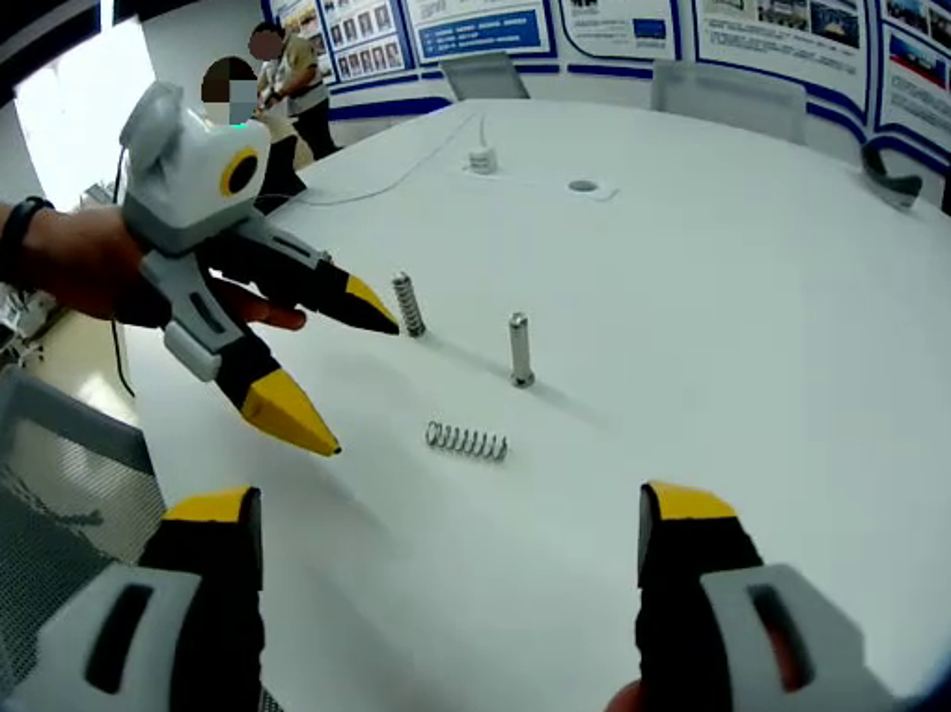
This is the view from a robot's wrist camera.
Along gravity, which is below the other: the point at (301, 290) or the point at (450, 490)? point at (450, 490)
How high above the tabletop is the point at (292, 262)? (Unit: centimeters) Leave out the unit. 11.6
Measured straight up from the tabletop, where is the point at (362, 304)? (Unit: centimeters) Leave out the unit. 7.6
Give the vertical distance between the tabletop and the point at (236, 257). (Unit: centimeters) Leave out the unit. 13.4
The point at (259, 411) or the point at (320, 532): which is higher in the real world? point at (259, 411)
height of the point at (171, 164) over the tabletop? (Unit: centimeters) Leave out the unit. 20.3
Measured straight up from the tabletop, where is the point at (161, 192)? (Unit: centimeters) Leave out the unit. 19.4
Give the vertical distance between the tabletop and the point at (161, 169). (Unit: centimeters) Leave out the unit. 20.3
